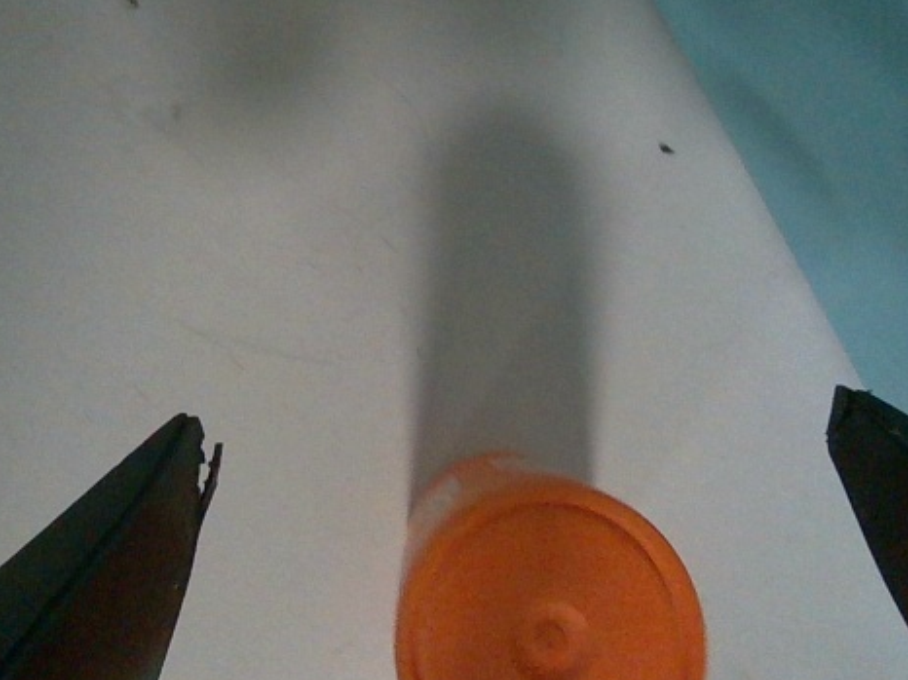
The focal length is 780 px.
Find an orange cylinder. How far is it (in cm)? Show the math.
Position in the image: (546, 597)
Edge pixels: (404, 579), (690, 579)
Size in pixels = 690 - 404 = 286 px
Actual size ≈ 4.0 cm
Distance = focal length * actual size / size in pixels = 780 * 4.0 / 286 = 10.9 cm
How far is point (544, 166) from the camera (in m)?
0.199
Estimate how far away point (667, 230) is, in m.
0.199
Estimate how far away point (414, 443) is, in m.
0.185
